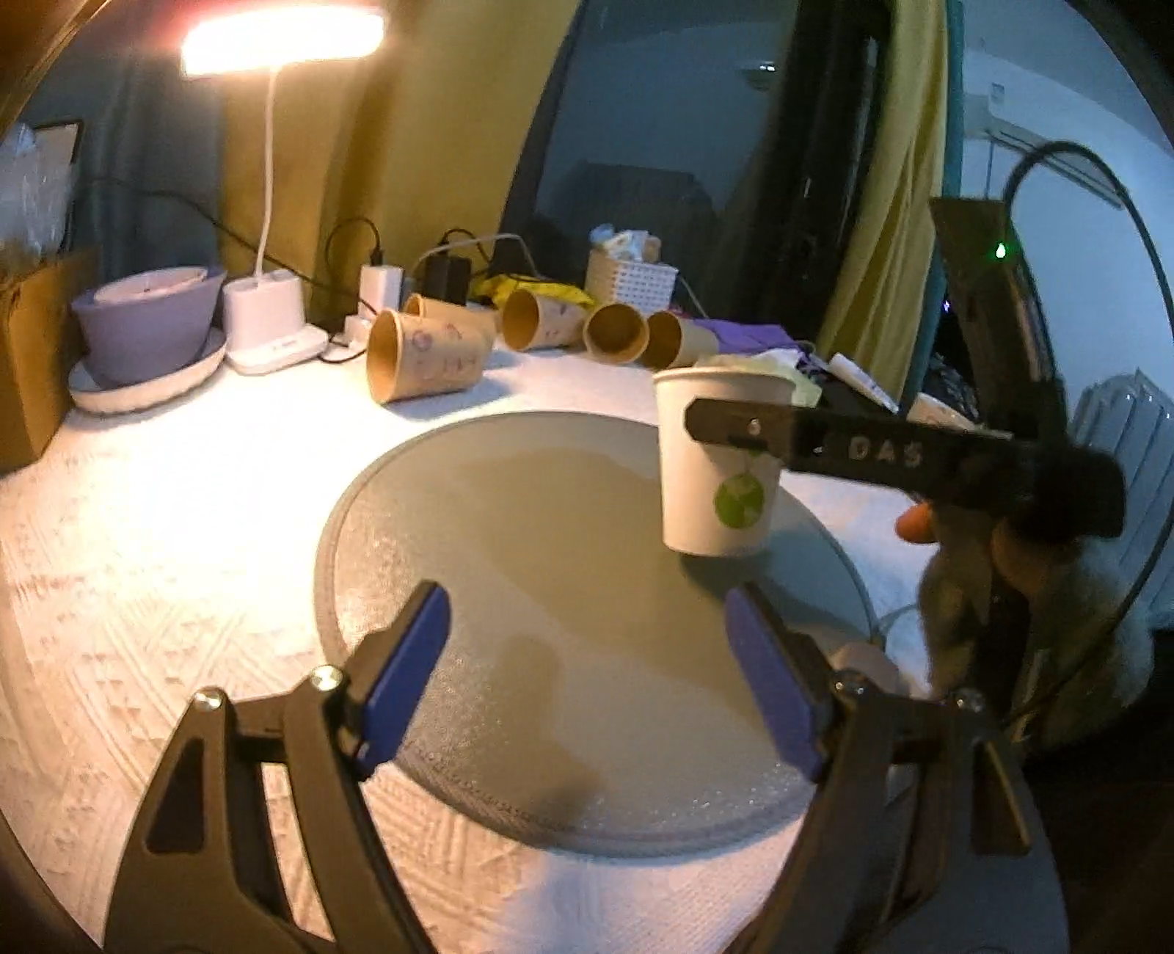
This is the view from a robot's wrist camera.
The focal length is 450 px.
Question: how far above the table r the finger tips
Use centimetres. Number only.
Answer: 5.4

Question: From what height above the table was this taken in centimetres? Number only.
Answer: 15.0

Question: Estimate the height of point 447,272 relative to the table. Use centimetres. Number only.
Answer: 7.7

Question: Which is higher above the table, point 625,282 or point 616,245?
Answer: point 616,245

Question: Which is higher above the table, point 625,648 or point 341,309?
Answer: point 341,309

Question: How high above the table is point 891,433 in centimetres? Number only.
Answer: 12.4

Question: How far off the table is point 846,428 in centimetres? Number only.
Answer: 11.8

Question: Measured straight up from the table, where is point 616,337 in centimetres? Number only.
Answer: 2.8

